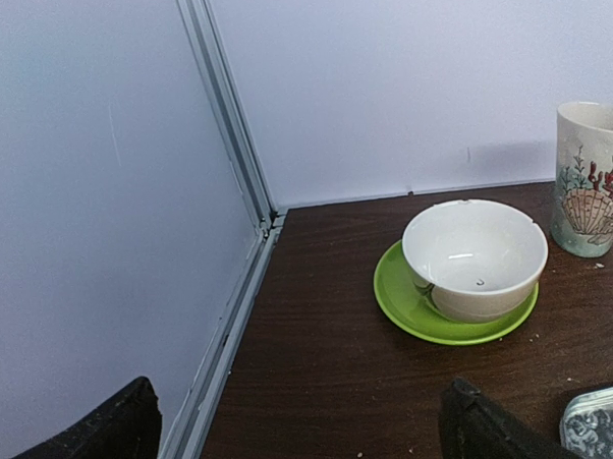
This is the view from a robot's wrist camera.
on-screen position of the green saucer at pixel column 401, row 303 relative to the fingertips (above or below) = above
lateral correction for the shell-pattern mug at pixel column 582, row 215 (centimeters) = right: 26.7
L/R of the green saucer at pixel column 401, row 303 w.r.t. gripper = right
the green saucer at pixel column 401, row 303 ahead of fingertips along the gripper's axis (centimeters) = 16.3
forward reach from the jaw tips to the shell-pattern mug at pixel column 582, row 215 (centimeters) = 16.5
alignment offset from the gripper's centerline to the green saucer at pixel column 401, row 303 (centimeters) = right: 8.8 and down: 8.9
